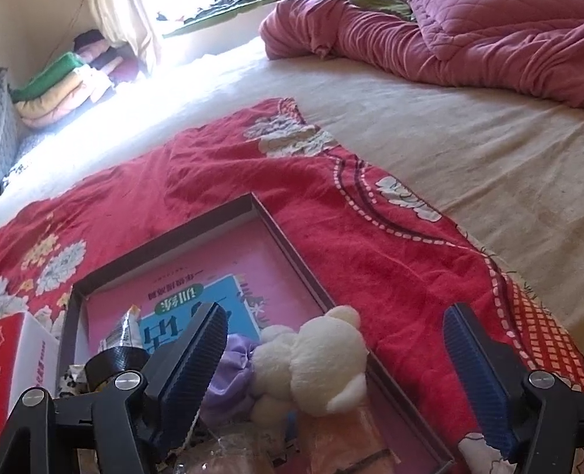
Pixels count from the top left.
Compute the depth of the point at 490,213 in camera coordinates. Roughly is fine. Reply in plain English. Approximately 27 cm.
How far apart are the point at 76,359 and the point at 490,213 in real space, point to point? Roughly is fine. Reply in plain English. Somewhere around 39 cm.
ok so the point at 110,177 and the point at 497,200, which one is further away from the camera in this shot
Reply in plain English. That would be the point at 110,177.
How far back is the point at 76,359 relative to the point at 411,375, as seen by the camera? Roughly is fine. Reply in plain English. Close to 8 cm.
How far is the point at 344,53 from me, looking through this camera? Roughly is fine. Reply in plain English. The point at 344,53 sits about 82 cm away.
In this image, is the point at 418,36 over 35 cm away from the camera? yes
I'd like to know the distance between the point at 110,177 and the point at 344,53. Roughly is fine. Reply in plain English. Looks like 62 cm.
